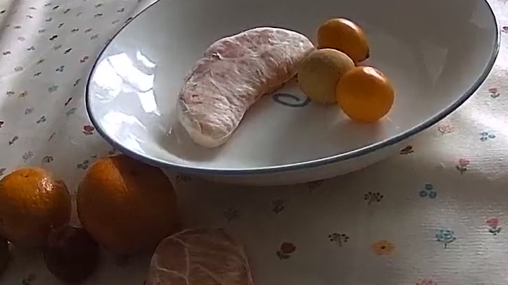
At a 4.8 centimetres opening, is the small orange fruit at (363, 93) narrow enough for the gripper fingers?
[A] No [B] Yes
[B] Yes
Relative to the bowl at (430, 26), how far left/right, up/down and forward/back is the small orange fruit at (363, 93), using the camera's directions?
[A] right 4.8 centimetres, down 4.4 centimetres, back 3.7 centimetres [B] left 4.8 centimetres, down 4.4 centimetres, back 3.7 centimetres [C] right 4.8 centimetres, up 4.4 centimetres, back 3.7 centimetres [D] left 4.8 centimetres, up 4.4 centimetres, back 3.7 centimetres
[B] left 4.8 centimetres, down 4.4 centimetres, back 3.7 centimetres
